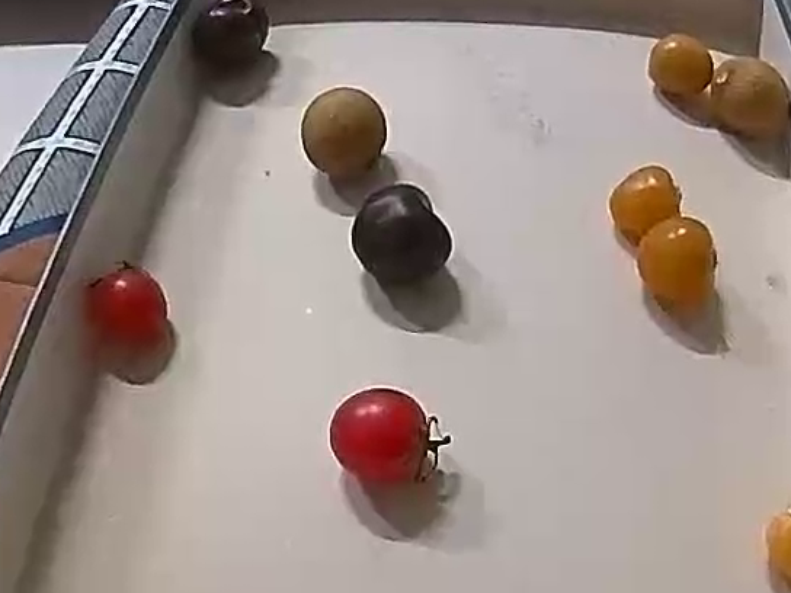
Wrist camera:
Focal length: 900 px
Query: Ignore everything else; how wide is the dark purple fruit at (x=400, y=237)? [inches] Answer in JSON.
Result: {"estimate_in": 0.9}
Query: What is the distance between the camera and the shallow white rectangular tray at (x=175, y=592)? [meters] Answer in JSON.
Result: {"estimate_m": 0.208}
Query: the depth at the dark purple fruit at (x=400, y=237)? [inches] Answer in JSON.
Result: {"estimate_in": 9.1}
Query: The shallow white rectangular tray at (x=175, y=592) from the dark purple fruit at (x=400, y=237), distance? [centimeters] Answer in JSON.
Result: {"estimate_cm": 10.7}
